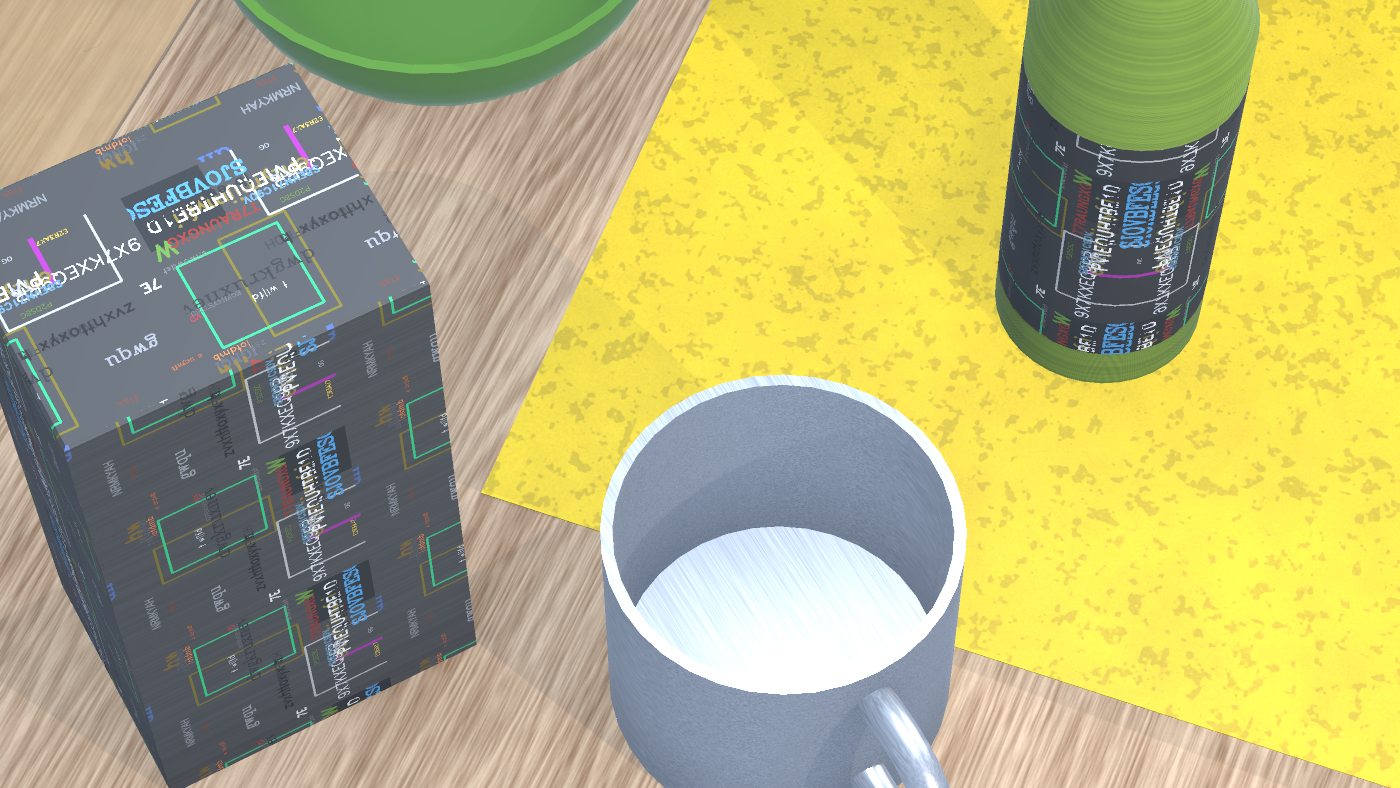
What depth would a depth sensor at the camera report for the spot at pixel [917, 607]? A rough figure will do.
Answer: Approximately 92 centimetres.
Is it the case that the spot at pixel [1249, 465] is closer to the camera than the box seen at [232, 423]?
Answer: no
From where this photo was taken, how far away is the spot at pixel [898, 705]? A rough figure will do.
Answer: That's 84 centimetres.
Compute the depth of the spot at pixel [1087, 181] in camera coordinates. A rough figure will do.
Answer: Maybe 89 centimetres.
